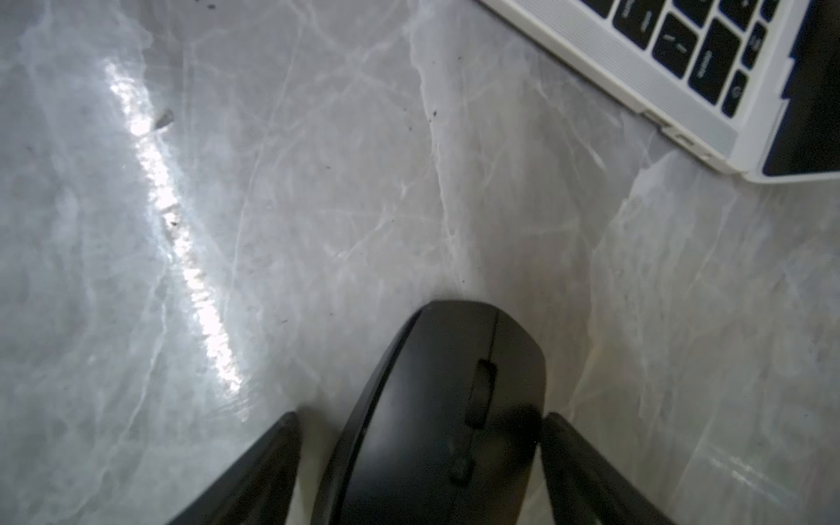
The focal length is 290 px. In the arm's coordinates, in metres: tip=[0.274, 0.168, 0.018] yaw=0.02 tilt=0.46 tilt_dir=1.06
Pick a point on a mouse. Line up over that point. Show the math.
Mouse: pixel (433, 456)
Spot straight below the gripper: (419, 429)
Gap right in the picture ≈ 0.000 m
Gap up in the picture ≈ 0.002 m
Picture right, in the arm's axes = (cos(yaw), sin(yaw)) = (cos(0.02), sin(0.02)) = (1.000, 0.020)
Picture up, in the arm's axes = (-sin(yaw), cos(yaw)) = (-0.020, 1.000)
Move = gap right × picture right + gap up × picture up = 0.000 × (1.000, 0.020) + 0.002 × (-0.020, 1.000) = (0.000, 0.002) m
Target = tip + move = (0.274, 0.168) + (0.000, 0.002) = (0.274, 0.170) m
Length of the move = √(0.000² + 0.002²) = 0.002 m
Lined up to begin with (within 0.02 m)? 0.002 < 0.02, so yes
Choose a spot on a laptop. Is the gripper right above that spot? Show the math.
Laptop: pixel (727, 70)
Spot straight below the gripper: (419, 429)
Gap right in the picture ≈ 0.119 m
Gap up in the picture ≈ 0.118 m
Picture right, in the arm's axes = (cos(yaw), sin(yaw)) = (cos(0.02), sin(0.02)) = (1.000, 0.020)
Picture up, in the arm's axes = (-sin(yaw), cos(yaw)) = (-0.020, 1.000)
Move = gap right × picture right + gap up × picture up = 0.119 × (1.000, 0.020) + 0.118 × (-0.020, 1.000) = (0.117, 0.120) m
Target = tip + move = (0.274, 0.168) + (0.117, 0.120) = (0.391, 0.288) m
Length of the move = √(0.117² + 0.120²) = 0.168 m
Lined up (within 0.02 m)? 0.168 ≥ 0.02, so no
